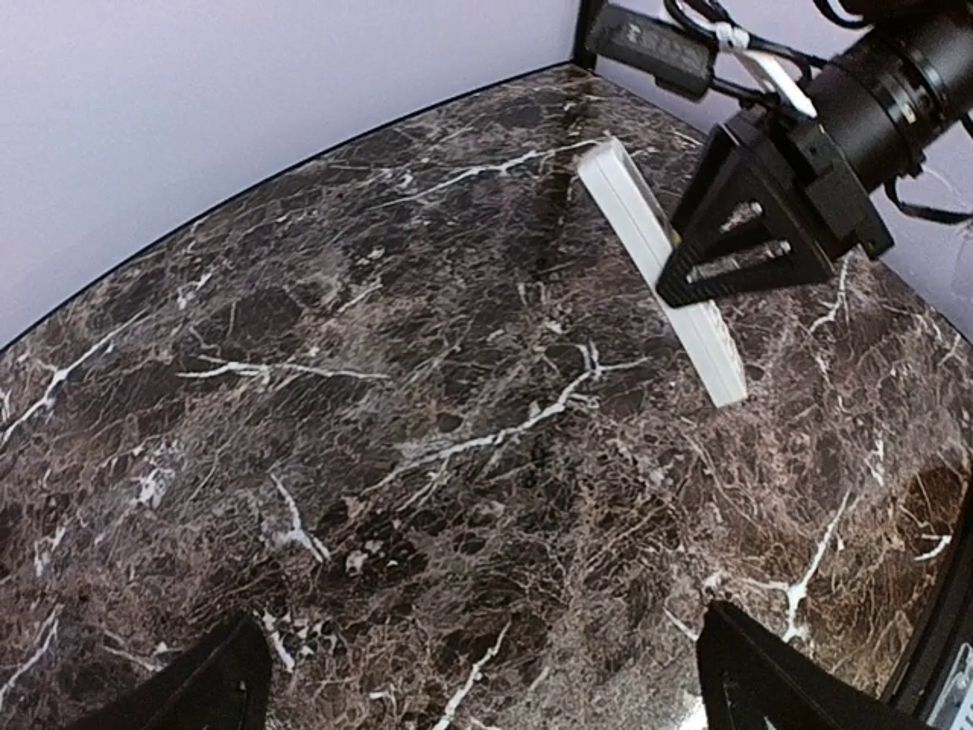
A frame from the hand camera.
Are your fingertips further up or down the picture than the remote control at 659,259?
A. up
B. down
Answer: B. down
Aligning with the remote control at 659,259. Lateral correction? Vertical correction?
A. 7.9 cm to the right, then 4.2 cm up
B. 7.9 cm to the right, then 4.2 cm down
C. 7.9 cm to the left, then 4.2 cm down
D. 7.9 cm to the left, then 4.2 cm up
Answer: A. 7.9 cm to the right, then 4.2 cm up
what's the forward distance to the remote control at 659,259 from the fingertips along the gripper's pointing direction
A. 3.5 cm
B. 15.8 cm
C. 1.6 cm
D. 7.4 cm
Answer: B. 15.8 cm
